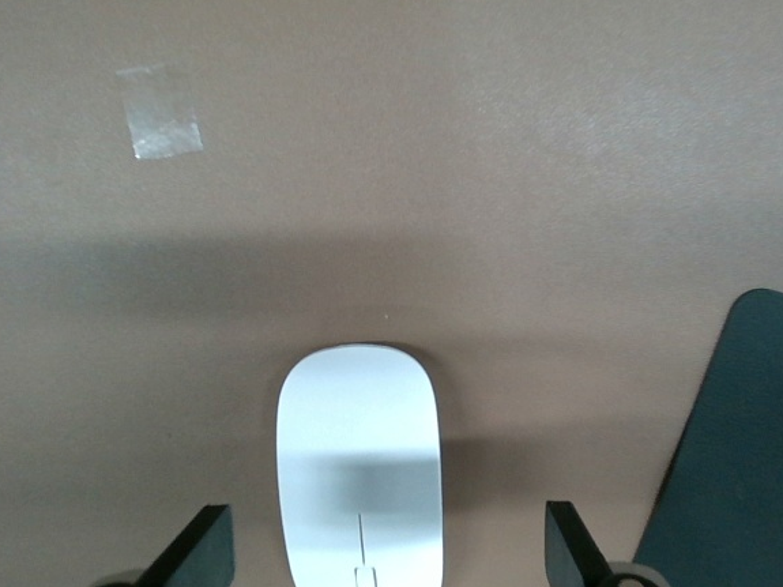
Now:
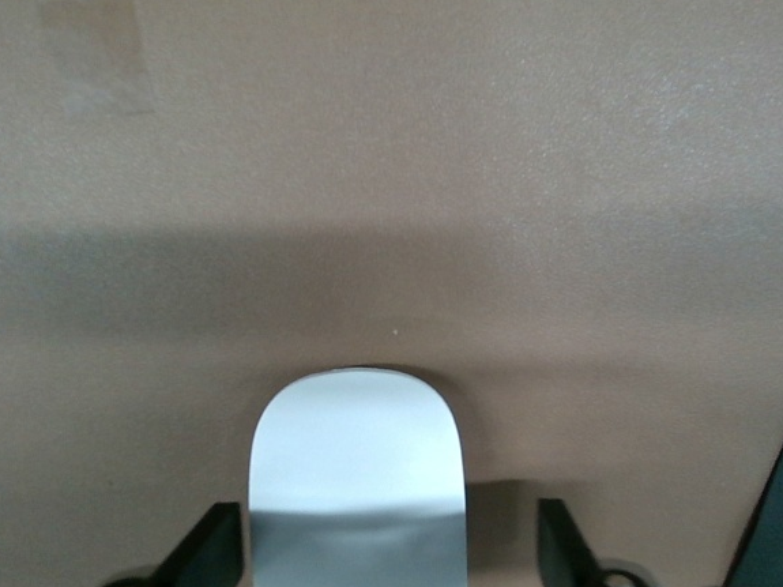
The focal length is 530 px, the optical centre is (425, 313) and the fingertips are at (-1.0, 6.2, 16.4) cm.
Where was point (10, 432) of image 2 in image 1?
[94, 396]
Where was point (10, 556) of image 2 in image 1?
[96, 492]
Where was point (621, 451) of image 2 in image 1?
[566, 410]
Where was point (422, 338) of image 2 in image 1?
[407, 321]
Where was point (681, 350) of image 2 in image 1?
[610, 329]
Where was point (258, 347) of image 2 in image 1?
[281, 329]
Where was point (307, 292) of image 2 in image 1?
[318, 286]
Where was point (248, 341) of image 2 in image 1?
[273, 324]
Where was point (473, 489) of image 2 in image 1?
[446, 444]
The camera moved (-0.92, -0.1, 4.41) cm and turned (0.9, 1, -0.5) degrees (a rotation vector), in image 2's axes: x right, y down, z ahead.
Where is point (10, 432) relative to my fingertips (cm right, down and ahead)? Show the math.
In image 1: (94, 396)
Lens distortion: small
Without the rotation = (94, 396) rotated by (-0.9, -1, 0.5) degrees = (79, 403)
Disparity in x = 79 - 10 = 69 px
Pixels from centre = 79 - 425 = -346 px
Depth = (focal length * move right - pixels from centre * move ahead) / disparity = (530 * (-0.92) - (-346) * 4.41) / 69 = (-487.6 - (-1525.86)) / 69 = 1038.26 / 69 = 15.0 cm
Right of the camera ≈ -11.9 cm
Down from the camera ≈ 3.4 cm
From the fingertips = (right, down, depth) - fingertips = (-11.9, 3.4, 15.0) - (-1.0, 6.2, 16.4) = (-10.9, -2.8, -1.4) cm
Between the fingers? no
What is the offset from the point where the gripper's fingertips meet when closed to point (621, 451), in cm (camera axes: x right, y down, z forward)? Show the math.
In image 1: (566, 410)
Lens distortion: small
Without the rotation = (566, 410) rotated by (-0.9, -1, 0.5) degrees = (556, 419)
Disparity in x = 556 - 621 = -65 px
Pixels from centre = 556 - 425 = 131 px
Depth = (focal length * move right - pixels from centre * move ahead) / disparity = (530 * (-0.92) - 131 * 4.41) / (-65) = (-487.6 - 577.71) / (-65) = -1065.31 / (-65) = 16.4 cm
Right of the camera = (x - centre x) * depth / focal length = (621 - 425) * 16.4 / 530 = 6.1 cm
Down from the camera = (y - centre y) * depth / focal length = (451 - 313) * 16.4 / 530 = 4.3 cm
From the fingertips = (right, down, depth) - fingertips = (6.1, 4.3, 16.4) - (-1.0, 6.2, 16.4) = (7.1, -1.9, 0.0) cm
Between the fingers? no
